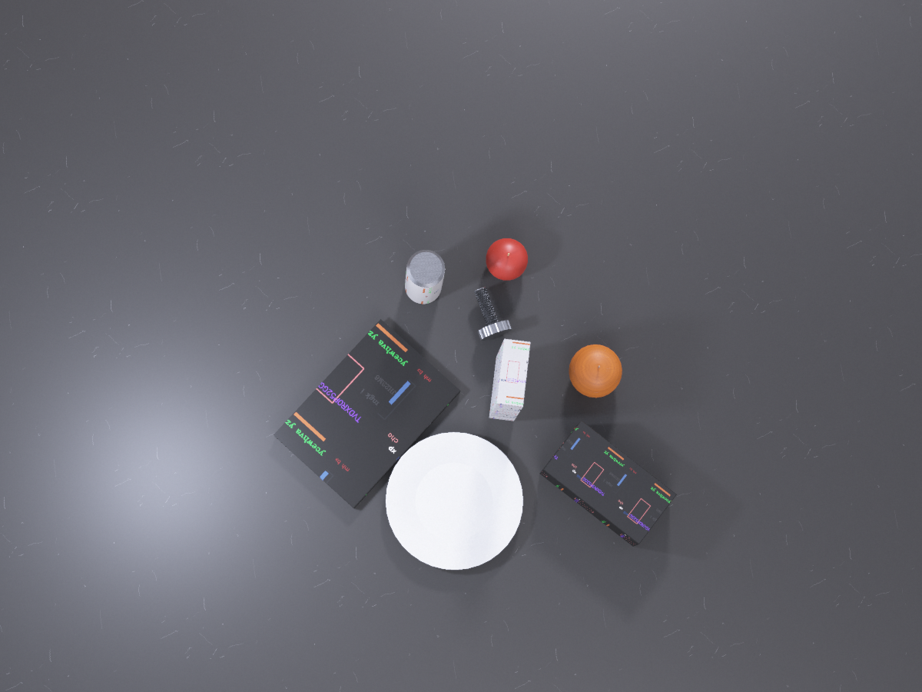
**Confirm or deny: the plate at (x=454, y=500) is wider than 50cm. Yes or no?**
No

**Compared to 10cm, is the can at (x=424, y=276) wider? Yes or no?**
No

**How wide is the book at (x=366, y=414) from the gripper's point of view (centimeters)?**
About 15cm

